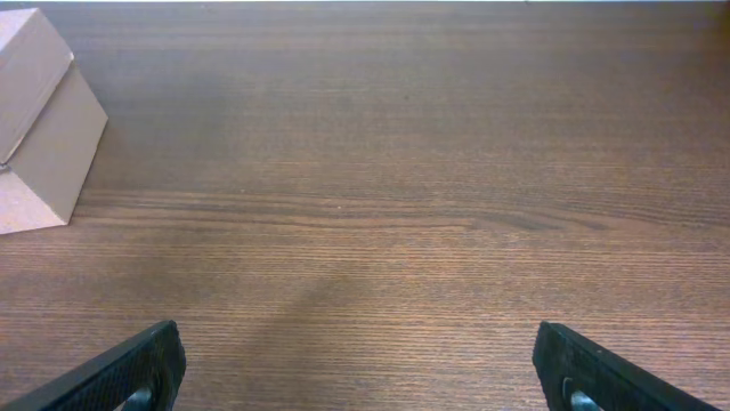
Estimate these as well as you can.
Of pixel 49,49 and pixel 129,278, pixel 49,49 is higher.
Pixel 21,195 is 0.035 metres above the work surface.
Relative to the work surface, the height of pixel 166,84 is 0.000 metres.
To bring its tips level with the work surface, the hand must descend 0.119 metres.
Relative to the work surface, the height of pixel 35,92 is 0.071 metres.
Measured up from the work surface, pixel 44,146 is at 0.046 metres.
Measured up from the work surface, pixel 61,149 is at 0.033 metres.
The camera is 0.214 metres above the work surface.
